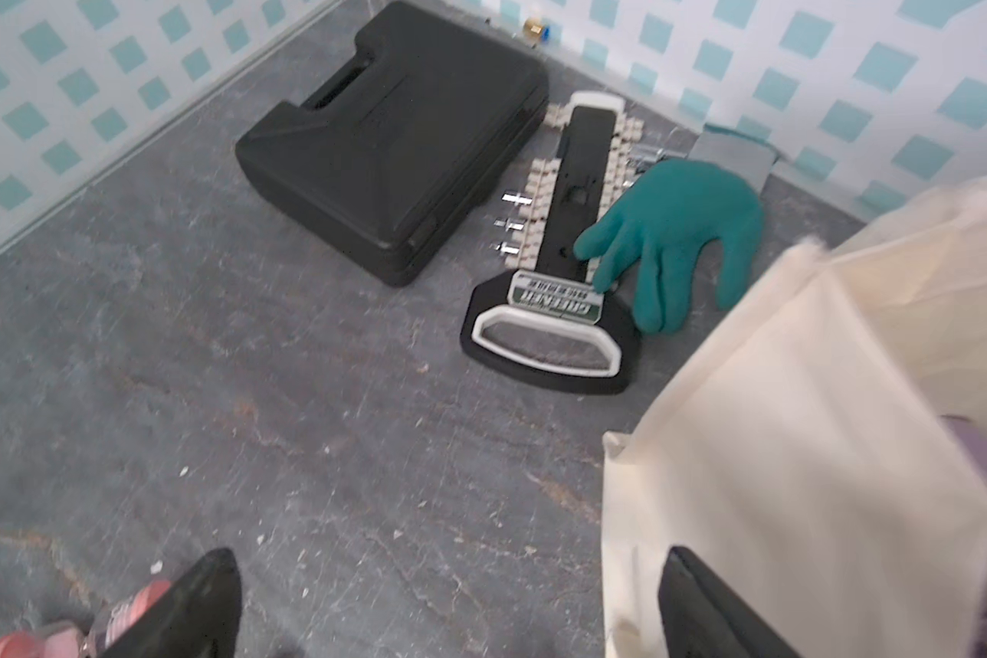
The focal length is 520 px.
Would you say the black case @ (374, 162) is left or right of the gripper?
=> left
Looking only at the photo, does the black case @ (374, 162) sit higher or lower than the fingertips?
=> higher
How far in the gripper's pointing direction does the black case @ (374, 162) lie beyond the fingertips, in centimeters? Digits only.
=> 36.0
